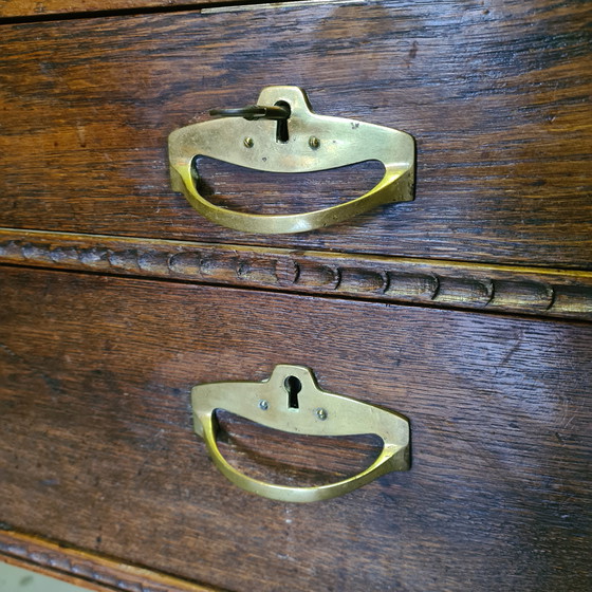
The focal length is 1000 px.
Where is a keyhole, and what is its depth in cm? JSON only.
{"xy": [282, 124], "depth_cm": 43.4}
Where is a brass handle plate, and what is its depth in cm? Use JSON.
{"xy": [292, 156], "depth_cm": 43.7}
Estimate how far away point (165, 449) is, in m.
0.524
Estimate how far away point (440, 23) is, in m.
0.398
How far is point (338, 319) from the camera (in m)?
0.457
